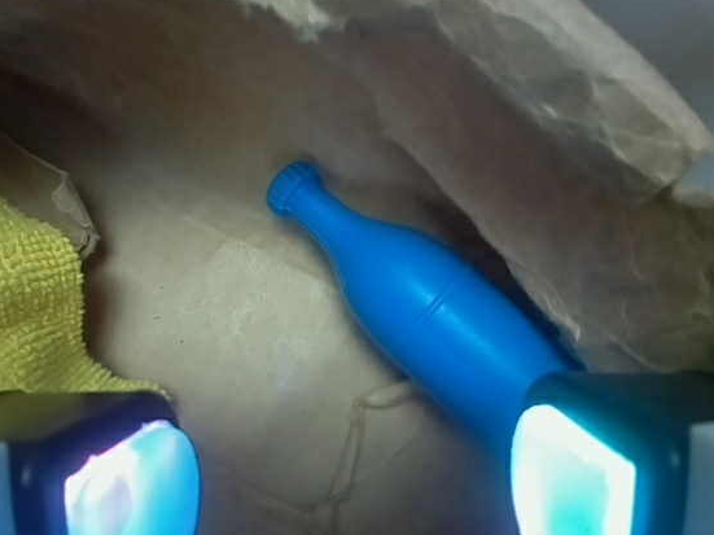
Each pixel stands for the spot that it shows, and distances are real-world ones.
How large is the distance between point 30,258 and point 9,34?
73 mm

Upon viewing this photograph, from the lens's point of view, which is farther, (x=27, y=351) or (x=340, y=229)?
(x=340, y=229)

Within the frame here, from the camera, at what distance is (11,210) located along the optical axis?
0.097 m

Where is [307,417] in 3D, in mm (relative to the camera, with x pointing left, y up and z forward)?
(15, -46, 129)

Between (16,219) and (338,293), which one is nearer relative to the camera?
(16,219)

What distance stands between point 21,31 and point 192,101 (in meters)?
0.052

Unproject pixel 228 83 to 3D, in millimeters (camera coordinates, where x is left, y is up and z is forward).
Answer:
(36, 51, 116)

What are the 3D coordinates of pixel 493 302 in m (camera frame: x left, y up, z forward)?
(-0.035, -0.009, 0.111)

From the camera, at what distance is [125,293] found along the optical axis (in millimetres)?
126

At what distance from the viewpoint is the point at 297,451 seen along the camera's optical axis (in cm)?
12.7

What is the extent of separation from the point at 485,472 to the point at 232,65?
14.2cm

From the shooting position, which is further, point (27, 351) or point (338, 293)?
point (338, 293)

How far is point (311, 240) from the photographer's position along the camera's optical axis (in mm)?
140

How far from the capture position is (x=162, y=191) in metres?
0.134

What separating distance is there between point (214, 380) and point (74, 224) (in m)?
0.060

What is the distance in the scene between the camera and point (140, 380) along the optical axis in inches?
4.78

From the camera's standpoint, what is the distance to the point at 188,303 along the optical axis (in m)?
0.129

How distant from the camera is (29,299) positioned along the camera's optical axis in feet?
0.288

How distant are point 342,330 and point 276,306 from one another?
22 millimetres

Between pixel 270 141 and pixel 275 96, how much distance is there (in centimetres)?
1.5

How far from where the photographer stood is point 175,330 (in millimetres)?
127
